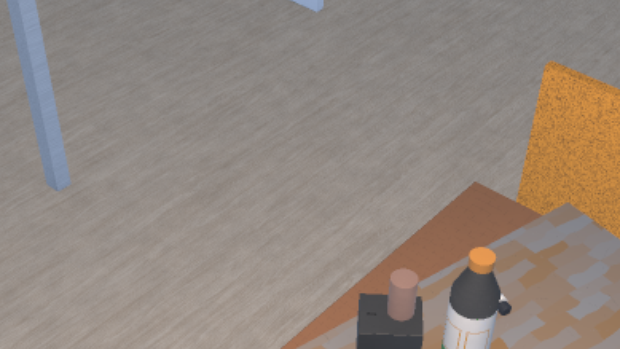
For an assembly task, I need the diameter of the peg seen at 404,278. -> 0.033 meters.
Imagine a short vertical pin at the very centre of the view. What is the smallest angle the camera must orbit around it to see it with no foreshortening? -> 38 deg.
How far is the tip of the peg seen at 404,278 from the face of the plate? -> 0.054 meters.
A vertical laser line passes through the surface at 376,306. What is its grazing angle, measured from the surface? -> 89 deg.
